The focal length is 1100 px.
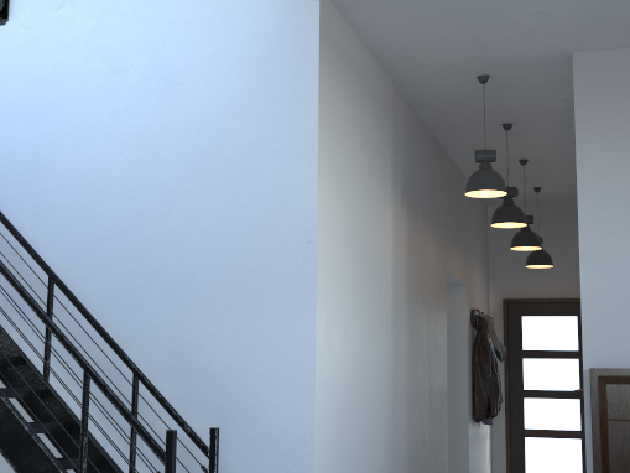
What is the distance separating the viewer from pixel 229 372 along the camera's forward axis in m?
6.05

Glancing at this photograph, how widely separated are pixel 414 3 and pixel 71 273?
2.58 metres

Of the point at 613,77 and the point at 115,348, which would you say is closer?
the point at 115,348

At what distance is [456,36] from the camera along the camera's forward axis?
7089 millimetres

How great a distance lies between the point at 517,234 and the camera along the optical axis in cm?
1053

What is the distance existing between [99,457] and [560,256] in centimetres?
811

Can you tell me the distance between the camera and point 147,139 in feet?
21.0

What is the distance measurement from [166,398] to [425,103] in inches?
144

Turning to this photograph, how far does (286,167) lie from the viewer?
613 cm

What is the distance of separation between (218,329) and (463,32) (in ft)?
8.26

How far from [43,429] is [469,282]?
21.6 ft

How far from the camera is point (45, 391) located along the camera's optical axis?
19.8 ft

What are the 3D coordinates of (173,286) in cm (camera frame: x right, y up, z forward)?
(-80, -28, 621)

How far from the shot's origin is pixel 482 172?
25.5 ft

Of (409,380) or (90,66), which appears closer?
(90,66)

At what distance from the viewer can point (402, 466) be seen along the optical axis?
26.3ft

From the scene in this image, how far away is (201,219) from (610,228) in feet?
8.91

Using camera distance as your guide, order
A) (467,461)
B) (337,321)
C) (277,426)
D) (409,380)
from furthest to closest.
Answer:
1. (467,461)
2. (409,380)
3. (337,321)
4. (277,426)

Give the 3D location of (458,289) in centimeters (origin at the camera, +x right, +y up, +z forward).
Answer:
(146, -53, 1133)

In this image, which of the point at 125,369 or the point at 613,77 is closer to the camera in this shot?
the point at 125,369

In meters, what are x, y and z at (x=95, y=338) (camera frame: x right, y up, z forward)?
(-1.27, -0.59, 6.30)

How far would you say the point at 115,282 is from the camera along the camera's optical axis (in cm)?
632

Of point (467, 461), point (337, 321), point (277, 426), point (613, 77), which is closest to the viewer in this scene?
point (277, 426)
